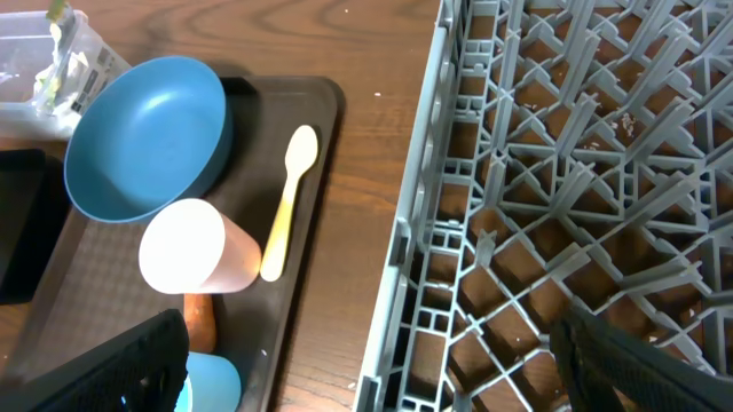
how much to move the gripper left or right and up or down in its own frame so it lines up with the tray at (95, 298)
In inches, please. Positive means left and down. +11.4, +7.3
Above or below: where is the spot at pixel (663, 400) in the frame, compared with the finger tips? below
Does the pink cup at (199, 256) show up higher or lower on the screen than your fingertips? higher
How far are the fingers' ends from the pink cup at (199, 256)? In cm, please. 22.8
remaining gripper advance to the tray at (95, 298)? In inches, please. 9.6
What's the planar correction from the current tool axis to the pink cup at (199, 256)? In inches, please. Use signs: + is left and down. +5.0, +3.3
